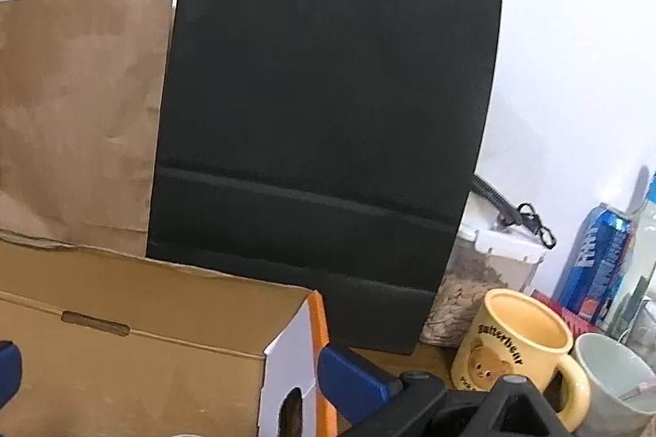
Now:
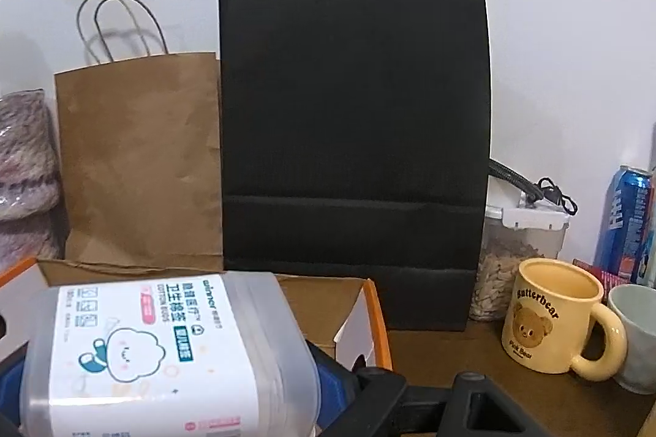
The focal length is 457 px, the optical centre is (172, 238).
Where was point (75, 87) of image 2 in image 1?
[6, 19]
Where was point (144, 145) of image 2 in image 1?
[73, 95]
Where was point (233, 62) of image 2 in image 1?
[191, 12]
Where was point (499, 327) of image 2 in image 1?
[450, 357]
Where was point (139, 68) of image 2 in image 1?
[82, 5]
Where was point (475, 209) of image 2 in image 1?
[448, 227]
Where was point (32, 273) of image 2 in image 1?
out of view
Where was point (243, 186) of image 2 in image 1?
[182, 158]
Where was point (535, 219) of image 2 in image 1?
[510, 248]
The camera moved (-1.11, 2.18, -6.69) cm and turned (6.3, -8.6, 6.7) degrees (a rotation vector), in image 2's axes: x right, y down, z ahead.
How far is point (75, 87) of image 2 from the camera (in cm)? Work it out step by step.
In image 1: (6, 19)
Lens distortion: too large to triangulate
Estimated depth ≈ 51.4 cm
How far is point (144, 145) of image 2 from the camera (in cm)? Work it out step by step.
In image 1: (73, 95)
Lens distortion: too large to triangulate
Estimated depth ≈ 48.6 cm
